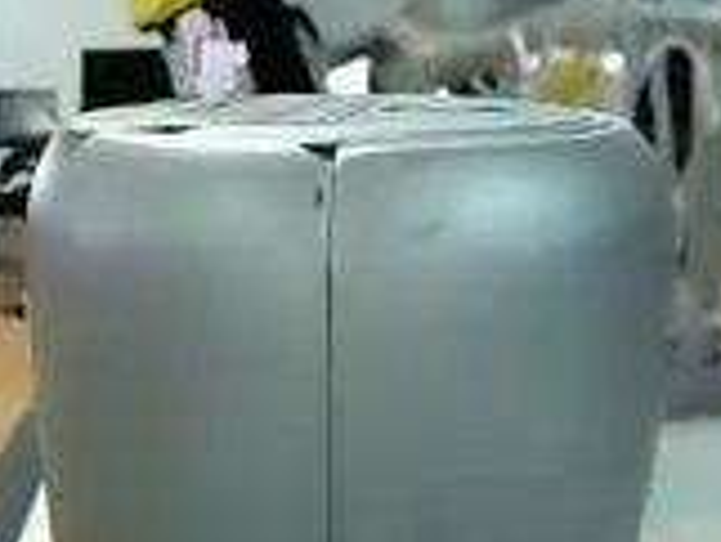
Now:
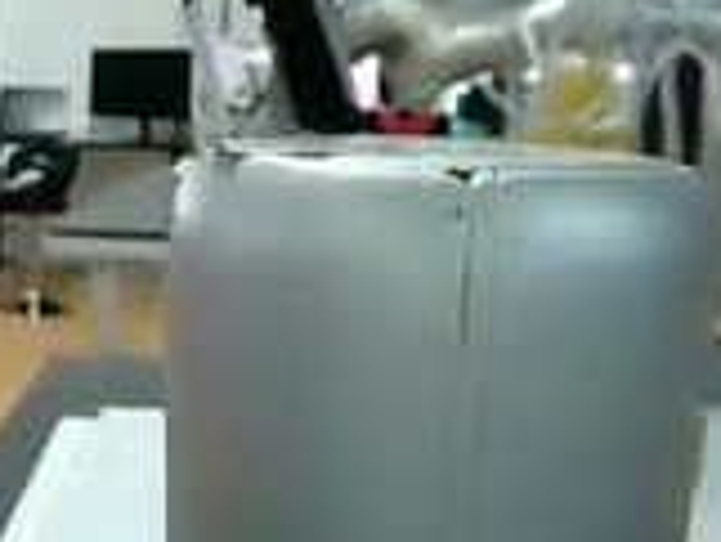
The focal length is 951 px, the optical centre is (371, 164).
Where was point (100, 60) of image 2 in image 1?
[91, 61]
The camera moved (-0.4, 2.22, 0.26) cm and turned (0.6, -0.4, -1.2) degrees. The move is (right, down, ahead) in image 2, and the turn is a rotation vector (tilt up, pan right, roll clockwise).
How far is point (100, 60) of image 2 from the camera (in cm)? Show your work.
Same point in image 1: (91, 61)
Lens distortion: too large to triangulate
Depth ≈ 450.3 cm
